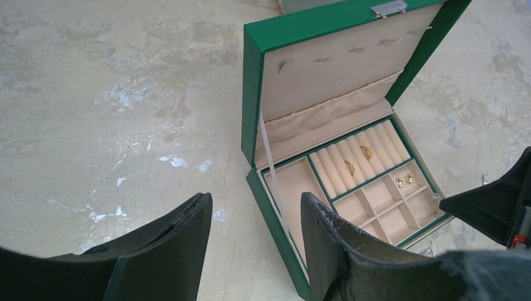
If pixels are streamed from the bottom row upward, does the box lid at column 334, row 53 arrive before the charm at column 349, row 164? No.
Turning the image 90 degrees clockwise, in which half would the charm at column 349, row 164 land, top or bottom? Bottom.
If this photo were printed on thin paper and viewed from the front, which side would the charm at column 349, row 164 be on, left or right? Right.
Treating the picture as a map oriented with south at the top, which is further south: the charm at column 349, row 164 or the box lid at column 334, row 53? The box lid.
